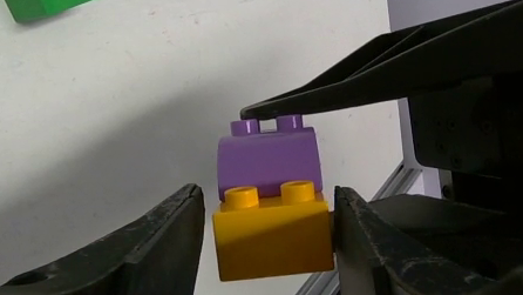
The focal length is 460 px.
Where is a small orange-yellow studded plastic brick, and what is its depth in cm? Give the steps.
Position in the image: (273, 236)
Edges: (215, 236), (328, 224)
Span in pixels = √((328 - 215)² + (236 - 224)²) = 114 px
Real span ≈ 3.1 cm
Distance from the camera = focal length · real span / span in pixels = 460 · 3.1 / 114 = 12.5 cm
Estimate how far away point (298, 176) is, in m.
0.140
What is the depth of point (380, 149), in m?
0.630
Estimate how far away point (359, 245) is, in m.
0.097
